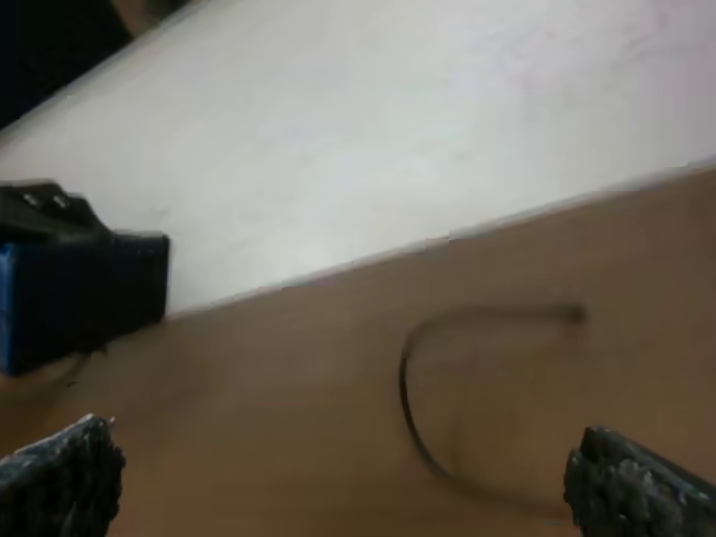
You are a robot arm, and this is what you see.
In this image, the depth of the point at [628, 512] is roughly 7.9 centimeters.
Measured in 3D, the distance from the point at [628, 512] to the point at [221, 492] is 38.6 centimeters.
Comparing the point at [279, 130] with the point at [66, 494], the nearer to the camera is the point at [66, 494].
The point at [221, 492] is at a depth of 40.0 centimeters.
